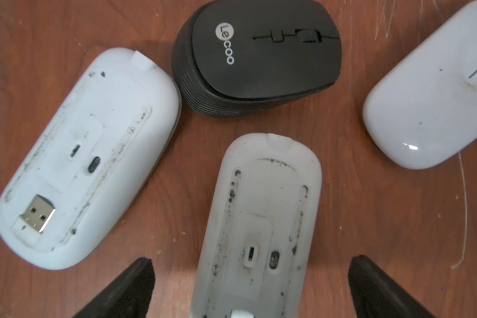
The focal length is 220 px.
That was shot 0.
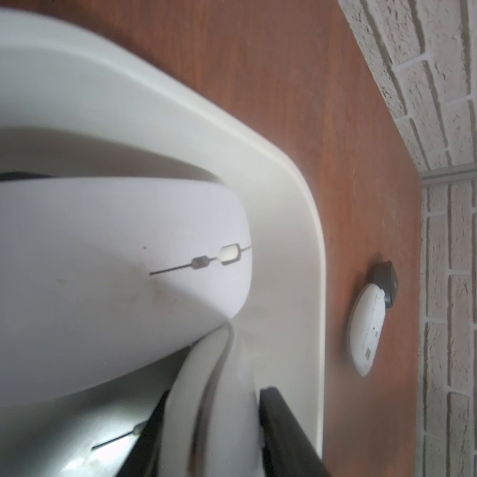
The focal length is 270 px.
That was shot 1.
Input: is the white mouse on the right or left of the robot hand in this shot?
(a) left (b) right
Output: (a)
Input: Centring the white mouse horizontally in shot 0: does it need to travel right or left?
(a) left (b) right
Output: (a)
